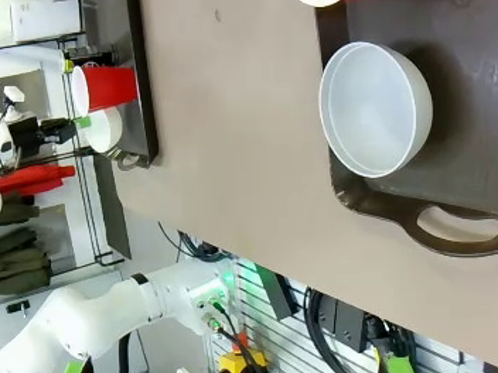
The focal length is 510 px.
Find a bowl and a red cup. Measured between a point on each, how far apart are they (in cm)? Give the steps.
Bowl: pixel (372, 96), depth ≈ 45.1 cm
Red cup: pixel (99, 86), depth ≈ 90.0 cm
Offset in the image plane ≈ 39.2 cm
Depth offset = 90.0 - 45.1 = 44.9 cm
Distance = sqrt(offset in the image plane^2 + depth offset^2) = sqrt(39.2^2 + 44.9^2) = 59.6 cm
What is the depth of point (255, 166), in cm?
67.8
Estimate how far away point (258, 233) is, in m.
0.72
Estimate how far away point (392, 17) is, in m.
0.41
